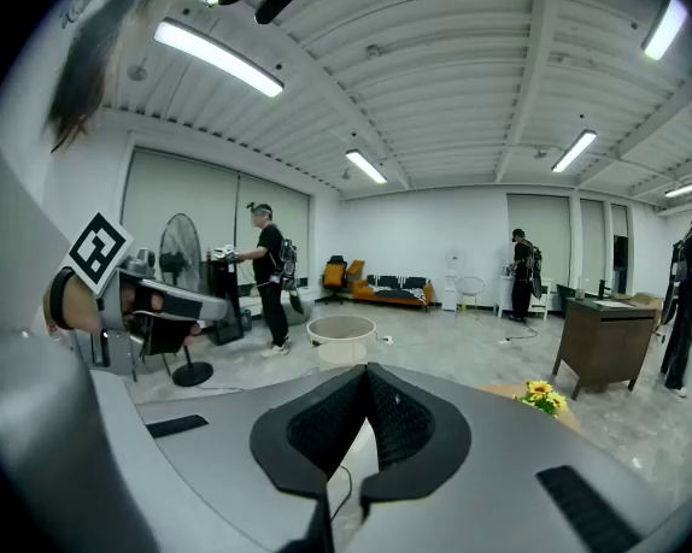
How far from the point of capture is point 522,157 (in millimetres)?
1883

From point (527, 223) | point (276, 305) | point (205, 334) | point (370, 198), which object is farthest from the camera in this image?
point (370, 198)

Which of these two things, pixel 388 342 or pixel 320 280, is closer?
pixel 388 342

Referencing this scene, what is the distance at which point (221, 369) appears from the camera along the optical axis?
1546 millimetres

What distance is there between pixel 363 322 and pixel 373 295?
213.9cm

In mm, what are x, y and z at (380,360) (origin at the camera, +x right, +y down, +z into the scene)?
(338, 869, 1744)

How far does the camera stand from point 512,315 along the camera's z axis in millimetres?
2479

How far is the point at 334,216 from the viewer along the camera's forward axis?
466.9cm

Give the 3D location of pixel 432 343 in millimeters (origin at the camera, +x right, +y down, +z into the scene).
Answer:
(1049, 844, 2016)

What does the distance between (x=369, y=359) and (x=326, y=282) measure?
104.76 inches

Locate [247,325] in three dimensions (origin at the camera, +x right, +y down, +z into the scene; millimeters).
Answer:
(-1467, 724, 2535)

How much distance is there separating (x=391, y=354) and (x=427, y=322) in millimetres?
1279

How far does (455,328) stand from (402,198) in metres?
3.160

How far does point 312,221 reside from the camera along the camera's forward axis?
415.8 cm

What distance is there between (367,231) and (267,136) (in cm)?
303.1

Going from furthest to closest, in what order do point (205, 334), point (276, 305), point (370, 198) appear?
1. point (370, 198)
2. point (205, 334)
3. point (276, 305)

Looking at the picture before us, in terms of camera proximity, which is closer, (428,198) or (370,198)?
(428,198)

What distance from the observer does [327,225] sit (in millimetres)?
4464

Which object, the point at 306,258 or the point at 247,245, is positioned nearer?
the point at 247,245

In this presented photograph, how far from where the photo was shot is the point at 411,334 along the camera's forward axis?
235.3 cm

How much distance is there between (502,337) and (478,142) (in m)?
2.947

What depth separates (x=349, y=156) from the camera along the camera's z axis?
2285mm

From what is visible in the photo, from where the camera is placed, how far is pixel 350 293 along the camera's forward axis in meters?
4.468
